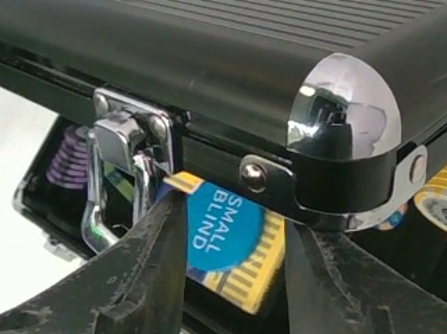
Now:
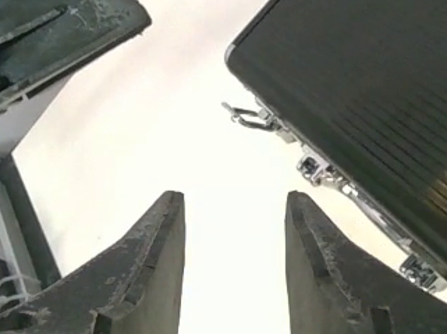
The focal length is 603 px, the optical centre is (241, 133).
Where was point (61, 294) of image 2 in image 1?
on the gripper
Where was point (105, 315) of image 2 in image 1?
on the gripper
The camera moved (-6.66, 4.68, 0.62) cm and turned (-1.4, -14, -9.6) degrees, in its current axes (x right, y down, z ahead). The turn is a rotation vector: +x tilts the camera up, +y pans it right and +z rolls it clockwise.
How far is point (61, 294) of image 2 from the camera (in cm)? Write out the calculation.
Match in image 1: it moves with the camera, so can't triangulate
Estimated depth ≈ 8.5 cm
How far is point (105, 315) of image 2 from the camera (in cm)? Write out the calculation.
Match in image 1: it moves with the camera, so can't triangulate
Estimated depth ≈ 7.5 cm
